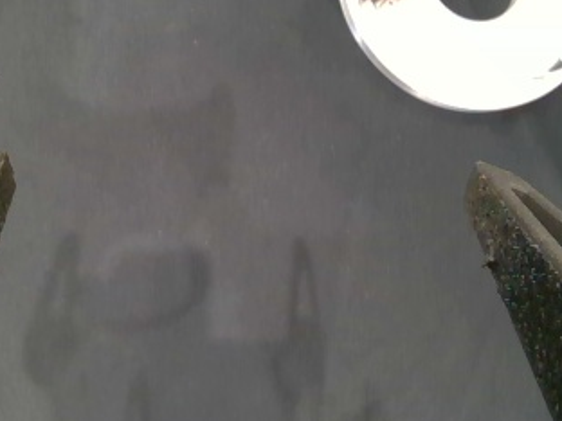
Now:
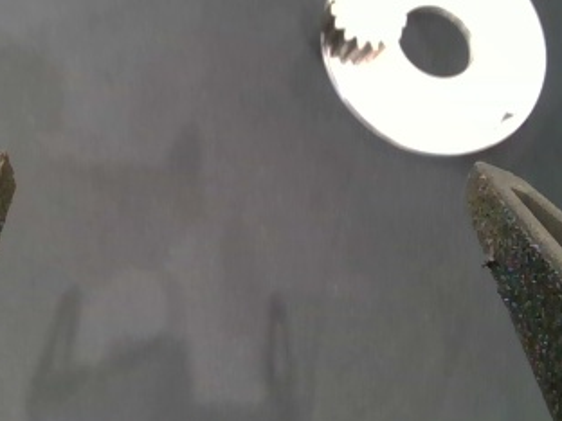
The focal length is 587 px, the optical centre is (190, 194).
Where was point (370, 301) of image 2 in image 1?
[387, 283]
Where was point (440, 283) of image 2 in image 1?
[468, 261]
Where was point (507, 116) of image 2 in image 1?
[559, 64]
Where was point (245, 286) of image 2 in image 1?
[245, 270]
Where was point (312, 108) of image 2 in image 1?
[325, 58]
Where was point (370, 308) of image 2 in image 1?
[387, 291]
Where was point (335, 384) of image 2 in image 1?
[347, 376]
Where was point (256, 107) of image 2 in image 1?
[258, 57]
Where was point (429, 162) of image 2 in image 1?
[460, 118]
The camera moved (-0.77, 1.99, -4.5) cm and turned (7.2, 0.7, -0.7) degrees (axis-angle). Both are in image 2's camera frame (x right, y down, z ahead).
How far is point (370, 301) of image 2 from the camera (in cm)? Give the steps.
Match in image 1: (387, 283)
Lens distortion: small
Corrected for the turn = (387, 283) rotated by (-7.2, -0.7, 0.7) degrees = (383, 362)
Shift in y = 362 - 301 = 61 px
Pixels from centre = 362 - 194 = 168 px
Depth = (focal length * move down - pixels from centre * move ahead) / shift = (587 * 1.99 - 168 * (-4.5)) / 61 = (1168.13 - (-756)) / 61 = 1924.13 / 61 = 31.5 cm
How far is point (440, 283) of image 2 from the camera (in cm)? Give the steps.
Match in image 1: (468, 261)
Lens distortion: small
Corrected for the turn = (468, 261) rotated by (-7.2, -0.7, 0.7) degrees = (464, 340)
Shift in y = 340 - 283 = 57 px
Pixels from centre = 340 - 194 = 146 px
Depth = (focal length * move down - pixels from centre * move ahead) / shift = (587 * 1.99 - 146 * (-4.5)) / 57 = (1168.13 - (-657)) / 57 = 1825.13 / 57 = 32.0 cm
